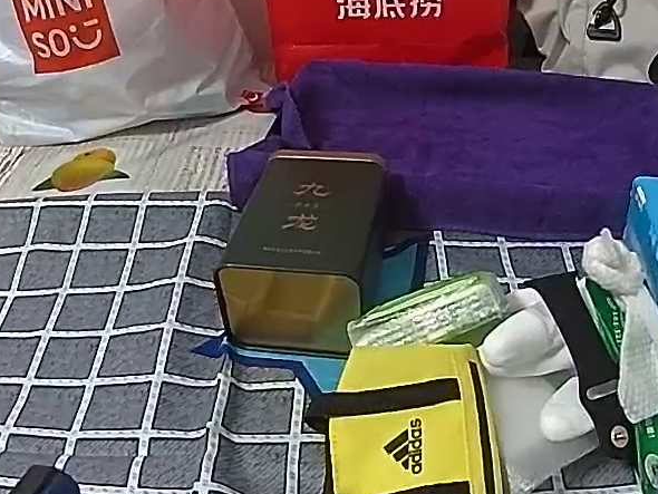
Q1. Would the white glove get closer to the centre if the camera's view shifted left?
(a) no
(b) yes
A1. a

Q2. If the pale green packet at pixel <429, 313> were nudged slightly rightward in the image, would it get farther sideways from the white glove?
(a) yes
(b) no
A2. b

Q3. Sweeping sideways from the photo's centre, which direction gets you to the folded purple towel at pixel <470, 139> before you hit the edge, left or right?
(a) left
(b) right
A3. b

